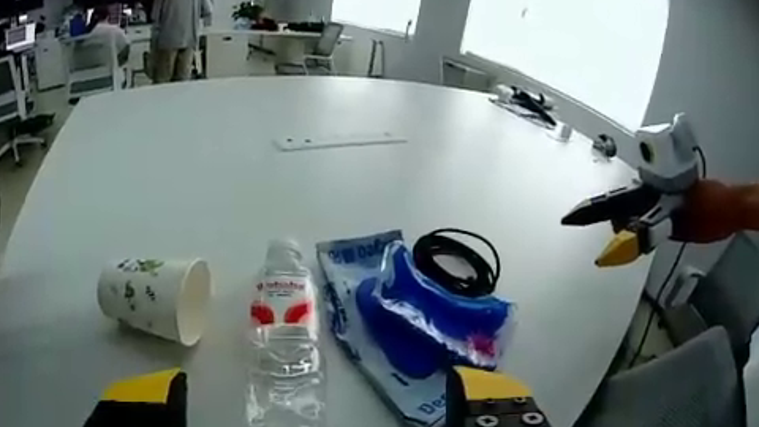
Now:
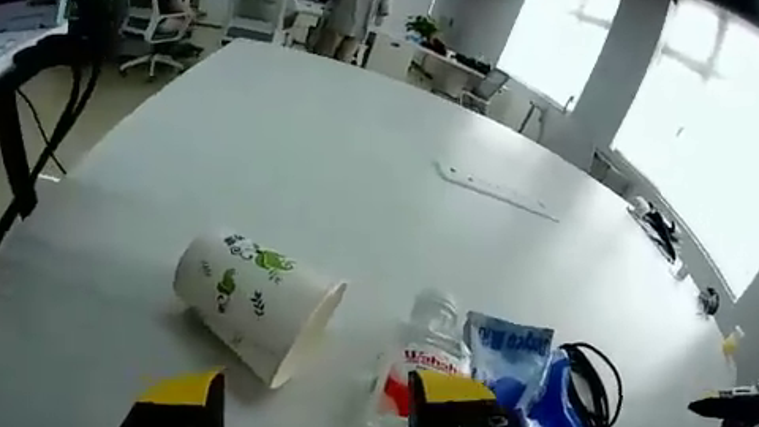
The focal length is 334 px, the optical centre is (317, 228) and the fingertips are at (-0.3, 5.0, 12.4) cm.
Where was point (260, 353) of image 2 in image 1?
[164, 324]
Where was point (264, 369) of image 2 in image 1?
[172, 333]
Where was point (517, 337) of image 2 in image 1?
[366, 247]
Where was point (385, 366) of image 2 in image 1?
[250, 300]
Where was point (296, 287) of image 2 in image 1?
[168, 273]
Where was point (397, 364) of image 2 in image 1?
[254, 295]
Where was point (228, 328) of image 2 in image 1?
[142, 319]
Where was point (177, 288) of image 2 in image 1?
[105, 311]
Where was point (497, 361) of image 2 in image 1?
[356, 271]
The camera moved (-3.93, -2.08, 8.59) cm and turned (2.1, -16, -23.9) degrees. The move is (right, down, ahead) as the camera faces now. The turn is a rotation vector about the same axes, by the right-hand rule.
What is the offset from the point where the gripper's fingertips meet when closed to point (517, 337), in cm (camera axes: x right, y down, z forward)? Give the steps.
In image 1: (366, 247)
Lens distortion: too large to triangulate
Estimated depth ≈ 22.9 cm
Right of the camera ≈ 16.5 cm
Down from the camera ≈ 9.0 cm
From the fingertips = (right, down, depth) − fingertips = (16.5, 9.0, 22.9) − (-0.3, 5.0, 12.4) = (16.8, 4.0, 10.5) cm
Between the fingers? no
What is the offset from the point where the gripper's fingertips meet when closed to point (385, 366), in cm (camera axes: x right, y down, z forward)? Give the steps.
In image 1: (250, 300)
Lens distortion: too large to triangulate
Estimated depth ≈ 16.4 cm
Right of the camera ≈ 3.6 cm
Down from the camera ≈ 7.3 cm
From the fingertips = (right, down, depth) − fingertips = (3.6, 7.3, 16.4) − (-0.3, 5.0, 12.4) = (3.9, 2.3, 4.0) cm
Between the fingers? no
